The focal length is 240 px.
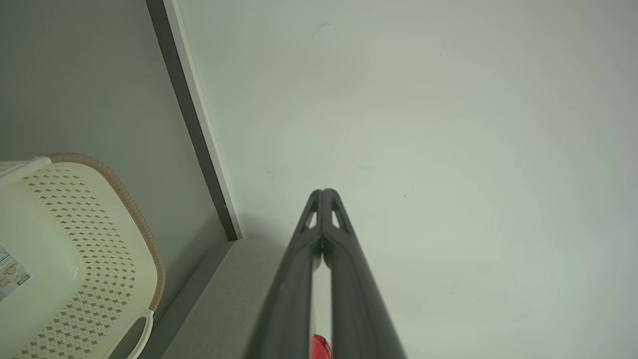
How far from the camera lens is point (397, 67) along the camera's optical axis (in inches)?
19.73

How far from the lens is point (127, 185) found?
0.500m

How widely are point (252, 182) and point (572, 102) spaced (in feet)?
2.576

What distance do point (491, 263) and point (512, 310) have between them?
9.94 inches

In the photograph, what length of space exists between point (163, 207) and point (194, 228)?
0.472 ft

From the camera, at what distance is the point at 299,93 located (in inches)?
22.32

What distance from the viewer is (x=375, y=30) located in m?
0.465

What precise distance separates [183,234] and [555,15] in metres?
0.957

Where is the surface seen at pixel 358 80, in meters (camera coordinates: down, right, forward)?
(-0.239, 0.088, 0.529)

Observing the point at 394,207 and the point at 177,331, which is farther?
the point at 394,207

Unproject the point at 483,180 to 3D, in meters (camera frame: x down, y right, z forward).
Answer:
(-0.021, 0.385, 0.558)

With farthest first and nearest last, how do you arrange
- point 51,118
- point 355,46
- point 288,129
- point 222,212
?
point 222,212 → point 288,129 → point 355,46 → point 51,118

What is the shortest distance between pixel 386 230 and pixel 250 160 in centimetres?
43.9

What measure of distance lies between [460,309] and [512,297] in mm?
161

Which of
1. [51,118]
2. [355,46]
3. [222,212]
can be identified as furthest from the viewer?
[222,212]

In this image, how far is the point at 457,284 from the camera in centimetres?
75.5

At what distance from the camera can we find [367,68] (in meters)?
0.513

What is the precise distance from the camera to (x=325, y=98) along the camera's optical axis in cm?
56.5

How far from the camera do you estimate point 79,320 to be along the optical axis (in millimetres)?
362

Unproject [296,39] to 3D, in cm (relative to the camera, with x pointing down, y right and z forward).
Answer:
(-30.6, -4.4, 49.2)

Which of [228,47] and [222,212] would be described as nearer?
[228,47]

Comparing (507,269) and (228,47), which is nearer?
(228,47)

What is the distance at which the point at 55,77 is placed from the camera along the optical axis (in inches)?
14.10
